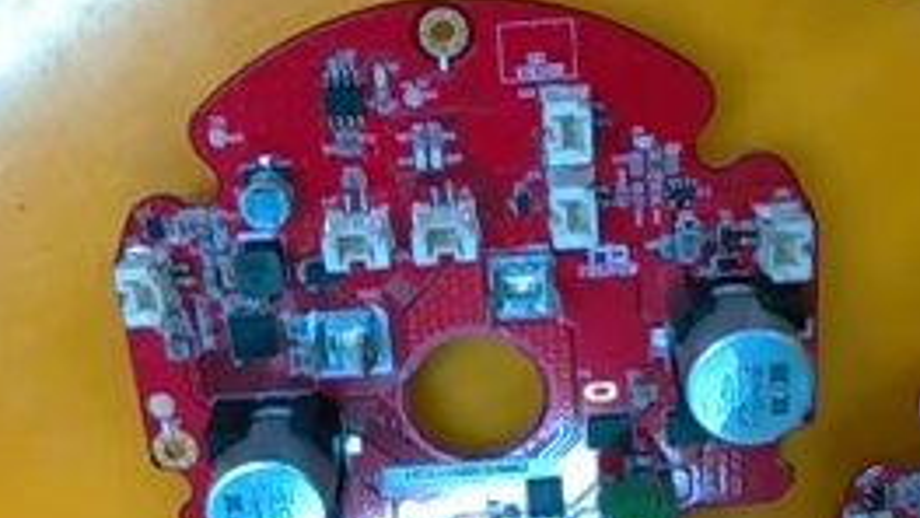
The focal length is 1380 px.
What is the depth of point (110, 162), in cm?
18.6
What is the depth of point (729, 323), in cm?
16.7
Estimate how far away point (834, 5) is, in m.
0.181
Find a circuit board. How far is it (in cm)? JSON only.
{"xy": [351, 208], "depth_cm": 17.5}
